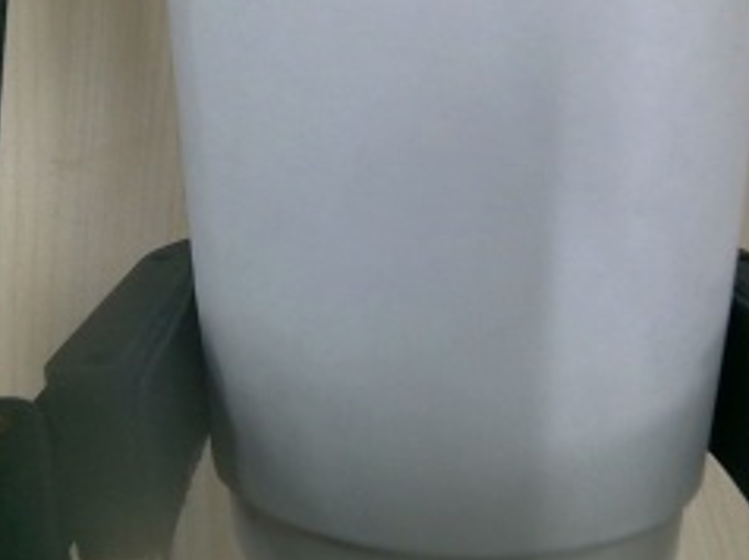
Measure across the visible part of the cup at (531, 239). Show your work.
Physical span ≈ 5.9 cm
Edges: (190, 239), (737, 239)
Apparent span = 737 − 190 = 547 px
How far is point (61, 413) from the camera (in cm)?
6.7
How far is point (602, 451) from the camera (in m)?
0.07
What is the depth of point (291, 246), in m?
0.07
